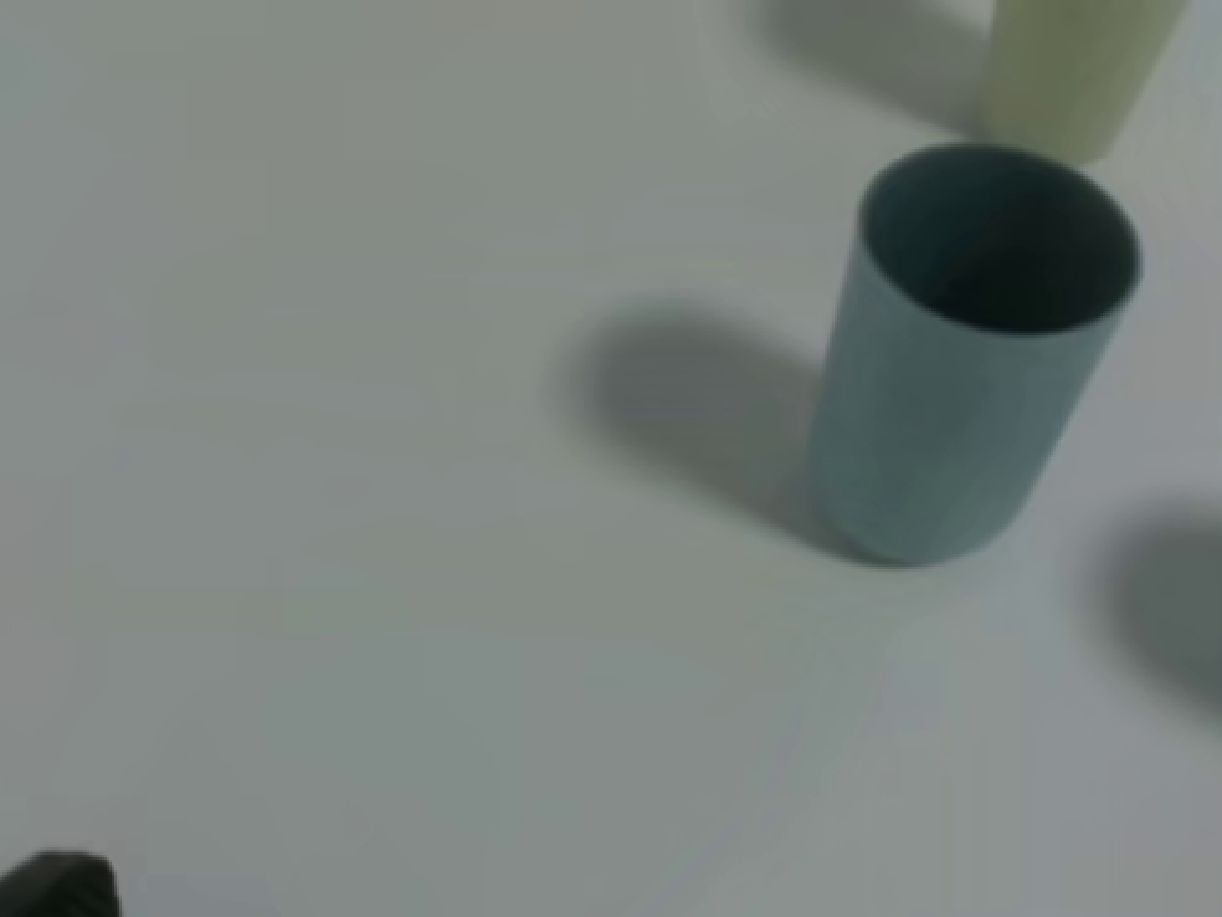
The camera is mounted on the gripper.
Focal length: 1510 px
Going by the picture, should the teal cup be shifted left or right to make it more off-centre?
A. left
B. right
B. right
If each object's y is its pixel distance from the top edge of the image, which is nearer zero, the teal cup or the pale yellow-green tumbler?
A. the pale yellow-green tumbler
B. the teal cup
A. the pale yellow-green tumbler
